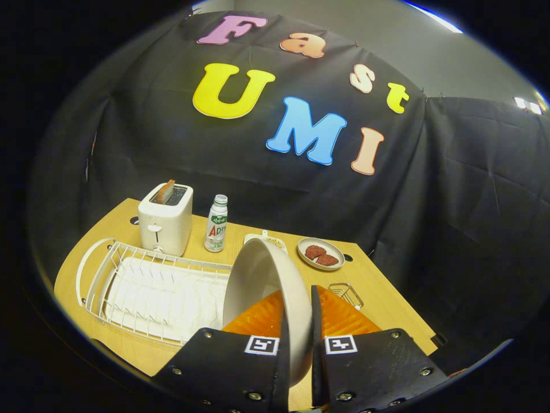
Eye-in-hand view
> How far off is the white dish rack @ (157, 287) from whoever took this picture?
about 12.8 inches
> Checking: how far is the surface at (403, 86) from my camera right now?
about 30.5 inches
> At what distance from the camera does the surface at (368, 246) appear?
about 43.2 inches
